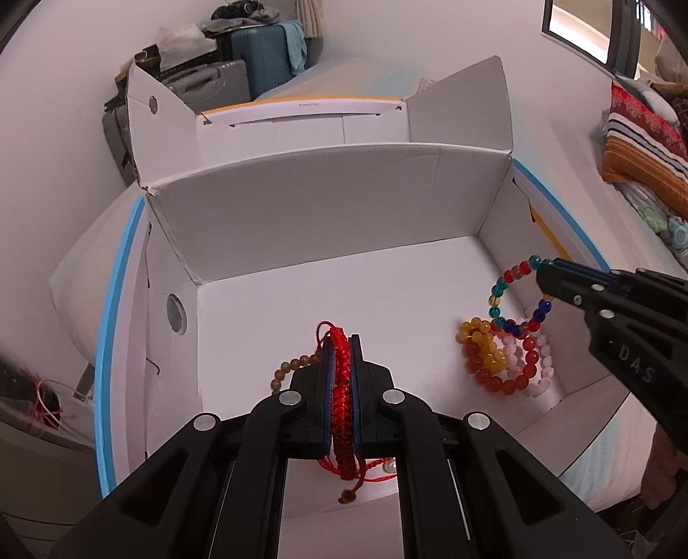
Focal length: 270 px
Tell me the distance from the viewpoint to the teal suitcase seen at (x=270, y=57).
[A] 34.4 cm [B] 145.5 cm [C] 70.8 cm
[C] 70.8 cm
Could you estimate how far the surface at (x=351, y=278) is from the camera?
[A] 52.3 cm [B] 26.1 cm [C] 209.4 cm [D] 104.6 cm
[B] 26.1 cm
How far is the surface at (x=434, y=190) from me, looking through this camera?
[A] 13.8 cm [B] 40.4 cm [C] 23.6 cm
[C] 23.6 cm
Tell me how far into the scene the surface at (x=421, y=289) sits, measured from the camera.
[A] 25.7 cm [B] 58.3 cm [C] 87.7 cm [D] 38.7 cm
[A] 25.7 cm
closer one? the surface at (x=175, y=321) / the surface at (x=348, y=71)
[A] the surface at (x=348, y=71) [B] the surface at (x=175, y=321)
[B] the surface at (x=175, y=321)
